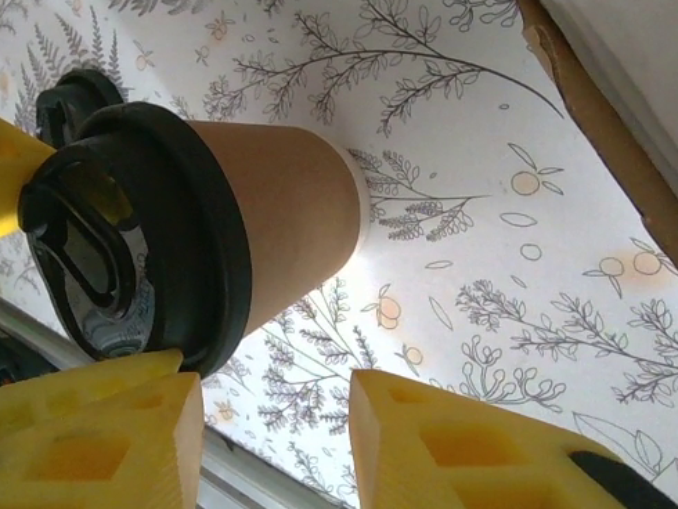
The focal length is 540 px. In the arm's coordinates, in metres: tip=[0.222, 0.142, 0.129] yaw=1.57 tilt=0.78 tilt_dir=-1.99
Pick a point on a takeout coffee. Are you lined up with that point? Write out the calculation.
Takeout coffee: at (280, 219)
Where the gripper would land if it went straight down: (511, 252)
Gap right in the picture: about -0.048 m
Gap up in the picture: about 0.016 m
Picture right, in the arm's axes = (cos(yaw), sin(yaw)) = (cos(1.57), sin(1.57)) = (0.001, 1.000)
Picture up, in the arm's axes = (-sin(yaw), cos(yaw)) = (-1.000, 0.001)
Move = gap right * picture right + gap up * picture up = -0.048 * (0.001, 1.000) + 0.016 * (-1.000, 0.001) = (-0.016, -0.048) m
New position = tip + move = (0.222, 0.142) + (-0.016, -0.048) = (0.206, 0.094) m
Length of the move = sqrt((-0.016)^2 + (-0.048)^2) = 0.051 m
Lined up (within 0.02 m)? 0.051 >= 0.02, so no
